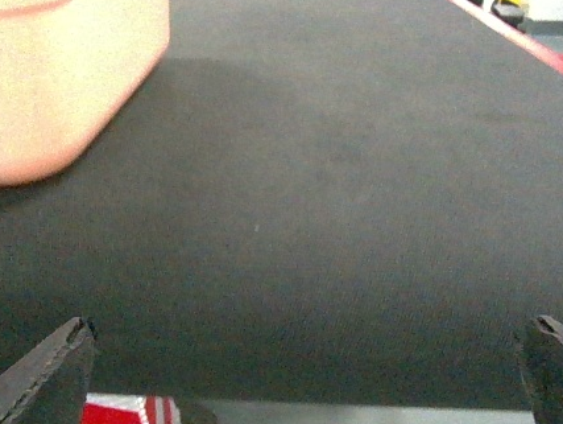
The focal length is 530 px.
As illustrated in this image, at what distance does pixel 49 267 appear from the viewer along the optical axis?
23.8 centimetres

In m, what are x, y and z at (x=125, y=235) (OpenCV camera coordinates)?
(-0.076, 0.012, 0.256)

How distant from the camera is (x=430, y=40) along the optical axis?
62.3 cm

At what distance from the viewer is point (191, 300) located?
0.227 metres

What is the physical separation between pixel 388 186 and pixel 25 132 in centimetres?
19.8

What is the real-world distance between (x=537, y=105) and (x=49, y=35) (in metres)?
0.362

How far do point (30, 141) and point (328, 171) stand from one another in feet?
0.548

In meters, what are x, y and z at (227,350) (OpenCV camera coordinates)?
(-0.022, 0.056, 0.212)

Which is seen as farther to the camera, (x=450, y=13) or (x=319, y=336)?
(x=450, y=13)

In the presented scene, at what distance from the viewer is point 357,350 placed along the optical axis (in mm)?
214

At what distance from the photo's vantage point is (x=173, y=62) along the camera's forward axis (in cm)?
51.1

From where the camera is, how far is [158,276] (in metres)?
0.236

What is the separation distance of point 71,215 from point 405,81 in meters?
0.325

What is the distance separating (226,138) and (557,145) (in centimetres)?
22.0

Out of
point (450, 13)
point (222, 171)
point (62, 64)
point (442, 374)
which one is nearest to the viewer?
point (442, 374)

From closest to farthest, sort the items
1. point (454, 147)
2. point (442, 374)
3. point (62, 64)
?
point (442, 374) < point (62, 64) < point (454, 147)

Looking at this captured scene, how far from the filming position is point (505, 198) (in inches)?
11.64

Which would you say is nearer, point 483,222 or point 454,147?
point 483,222

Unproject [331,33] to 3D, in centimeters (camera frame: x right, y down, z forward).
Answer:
(6.0, -21.5, 64.3)

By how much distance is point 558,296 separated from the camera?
236mm

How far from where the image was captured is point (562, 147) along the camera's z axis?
0.359 meters

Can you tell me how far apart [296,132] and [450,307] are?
0.177 meters

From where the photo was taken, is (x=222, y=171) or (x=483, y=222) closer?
(x=483, y=222)
